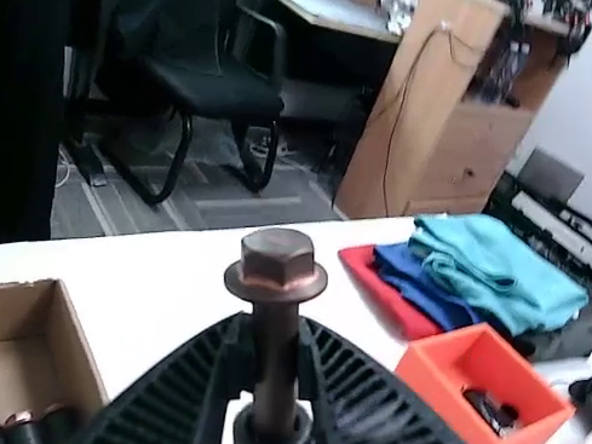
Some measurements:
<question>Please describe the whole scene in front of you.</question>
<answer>My gripper is holding a hex-headed bolt over a white table. A cardboard box sits on the left, with red, blue and teal cloths and an orange-red open box on the right. Behind the table are a black chair on a grey patterned floor and some wooden furniture.</answer>
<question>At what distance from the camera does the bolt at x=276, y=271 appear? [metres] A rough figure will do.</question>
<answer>0.11</answer>
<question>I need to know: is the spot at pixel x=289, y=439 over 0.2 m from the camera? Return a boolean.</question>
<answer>False</answer>
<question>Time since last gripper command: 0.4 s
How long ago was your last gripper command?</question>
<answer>0.4 s ago</answer>
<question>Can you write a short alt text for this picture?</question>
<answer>A gripper holds a flanged hex bolt upright above a white table with folded cloths and open boxes on it.</answer>
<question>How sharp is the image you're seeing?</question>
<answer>Somewhat soft and grainy, especially in the background.</answer>
